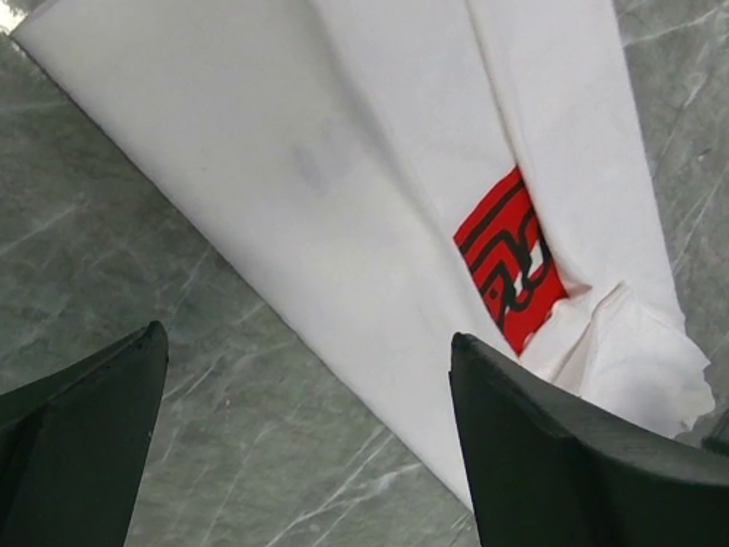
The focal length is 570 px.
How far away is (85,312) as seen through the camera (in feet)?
0.771

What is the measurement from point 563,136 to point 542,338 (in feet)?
0.481

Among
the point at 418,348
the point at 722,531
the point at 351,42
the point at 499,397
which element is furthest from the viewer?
the point at 418,348

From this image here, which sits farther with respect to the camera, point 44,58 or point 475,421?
point 44,58

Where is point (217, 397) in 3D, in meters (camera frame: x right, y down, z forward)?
(-0.075, 0.063, 0.286)

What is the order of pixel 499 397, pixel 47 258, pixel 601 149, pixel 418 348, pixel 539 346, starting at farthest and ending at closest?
pixel 539 346 > pixel 601 149 > pixel 418 348 > pixel 47 258 > pixel 499 397

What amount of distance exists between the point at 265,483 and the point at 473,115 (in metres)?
0.239

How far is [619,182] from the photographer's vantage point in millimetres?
413

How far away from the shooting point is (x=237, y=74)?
0.792 ft

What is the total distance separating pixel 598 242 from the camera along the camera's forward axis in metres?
0.427

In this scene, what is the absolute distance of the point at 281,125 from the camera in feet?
0.852

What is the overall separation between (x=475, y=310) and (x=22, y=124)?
0.275 metres

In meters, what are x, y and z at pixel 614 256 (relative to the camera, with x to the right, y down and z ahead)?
(0.190, -0.013, 0.443)

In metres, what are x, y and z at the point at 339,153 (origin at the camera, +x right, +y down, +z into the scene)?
(-0.012, -0.059, 0.281)

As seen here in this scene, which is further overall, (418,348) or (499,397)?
(418,348)

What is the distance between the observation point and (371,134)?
28.9cm

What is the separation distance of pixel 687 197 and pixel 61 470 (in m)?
0.518

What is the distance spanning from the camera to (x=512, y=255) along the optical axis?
1.245ft

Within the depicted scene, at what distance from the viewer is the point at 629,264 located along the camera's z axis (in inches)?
18.02

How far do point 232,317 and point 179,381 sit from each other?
1.56 inches

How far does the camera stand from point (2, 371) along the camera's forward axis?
22.3 centimetres

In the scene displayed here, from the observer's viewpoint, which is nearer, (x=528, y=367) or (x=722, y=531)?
(x=722, y=531)

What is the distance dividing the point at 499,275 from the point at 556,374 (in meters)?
0.119
